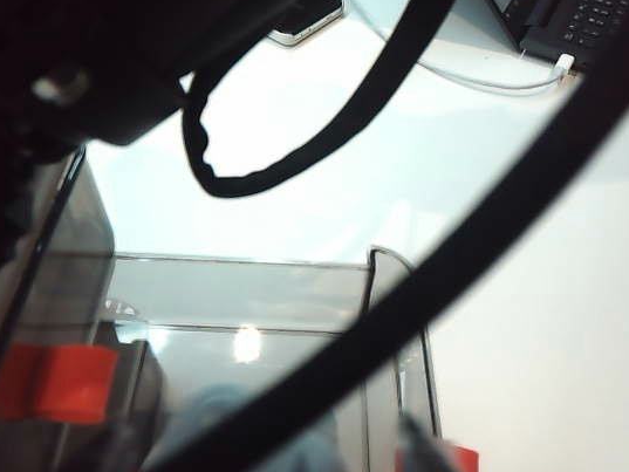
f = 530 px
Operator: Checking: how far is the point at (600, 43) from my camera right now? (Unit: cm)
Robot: 39.7 cm
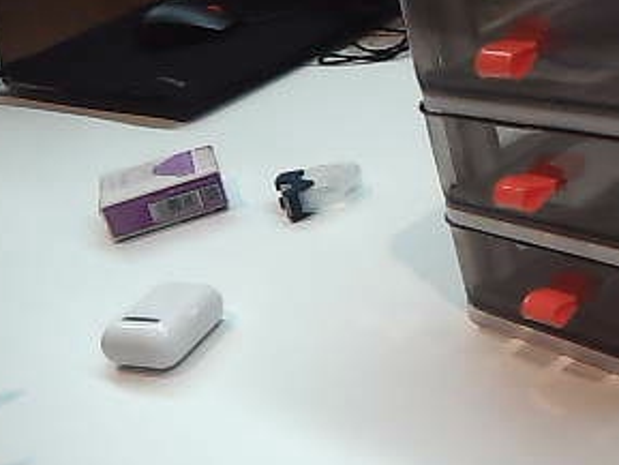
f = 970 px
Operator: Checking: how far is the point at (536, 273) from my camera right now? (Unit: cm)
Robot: 37.3 cm
